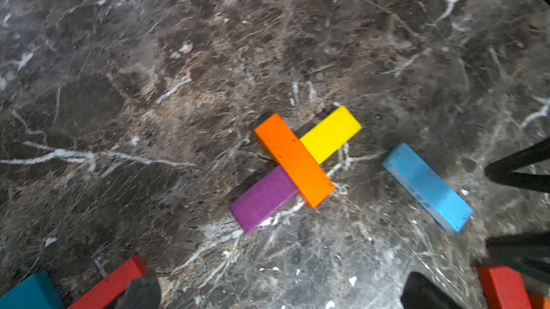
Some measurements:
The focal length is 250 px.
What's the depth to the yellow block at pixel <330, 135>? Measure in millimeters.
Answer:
Roughly 248 millimeters from the viewpoint.
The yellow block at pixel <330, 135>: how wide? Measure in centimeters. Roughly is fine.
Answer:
I'd say 3 centimeters.
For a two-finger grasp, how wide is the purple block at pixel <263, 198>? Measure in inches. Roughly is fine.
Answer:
About 1 inch.
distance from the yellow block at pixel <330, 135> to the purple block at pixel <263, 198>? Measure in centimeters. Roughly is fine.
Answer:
That's roughly 9 centimeters.
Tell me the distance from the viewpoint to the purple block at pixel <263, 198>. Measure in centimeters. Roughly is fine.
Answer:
The depth is 22 centimeters.
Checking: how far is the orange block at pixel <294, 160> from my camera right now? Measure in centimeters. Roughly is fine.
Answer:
Somewhere near 24 centimeters.
